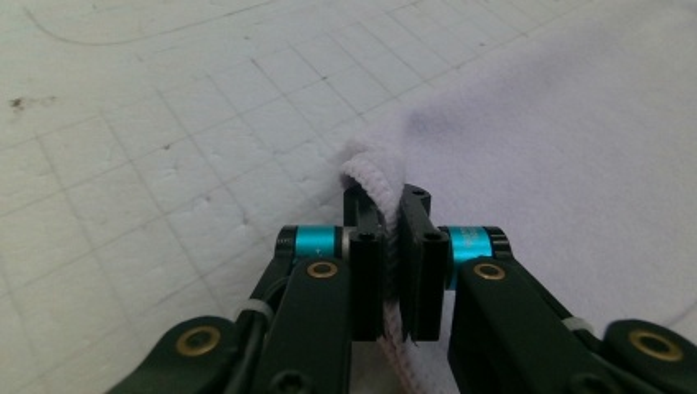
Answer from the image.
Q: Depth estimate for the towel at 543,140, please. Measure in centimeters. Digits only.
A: 15.2
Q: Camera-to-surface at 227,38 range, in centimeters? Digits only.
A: 15.4
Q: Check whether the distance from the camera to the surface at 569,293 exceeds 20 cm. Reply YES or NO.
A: NO
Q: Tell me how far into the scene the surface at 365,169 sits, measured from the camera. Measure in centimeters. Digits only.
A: 9.7
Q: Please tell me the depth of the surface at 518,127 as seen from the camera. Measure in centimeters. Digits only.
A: 15.4
